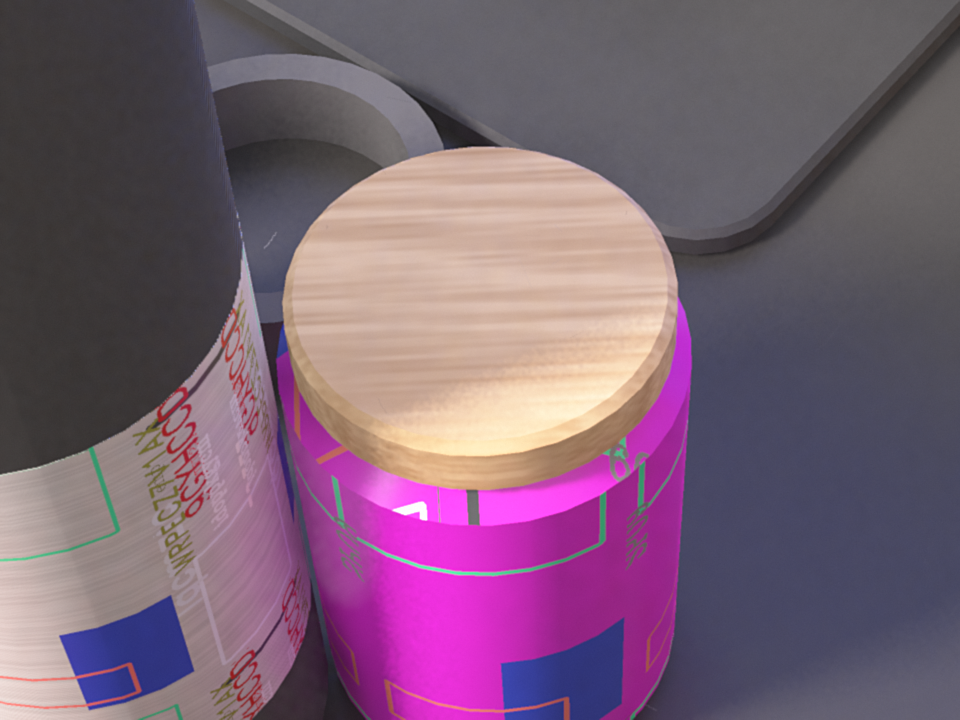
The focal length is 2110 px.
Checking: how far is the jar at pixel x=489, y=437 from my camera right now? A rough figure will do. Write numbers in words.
Fifteen inches.
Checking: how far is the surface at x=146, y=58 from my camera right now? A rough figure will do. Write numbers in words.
Twelve inches.
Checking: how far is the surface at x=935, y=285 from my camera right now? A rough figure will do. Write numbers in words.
Twenty-two inches.
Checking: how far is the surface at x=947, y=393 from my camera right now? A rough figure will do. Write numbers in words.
Twenty-one inches.
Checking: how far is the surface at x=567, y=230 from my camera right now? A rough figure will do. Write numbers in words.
Sixteen inches.
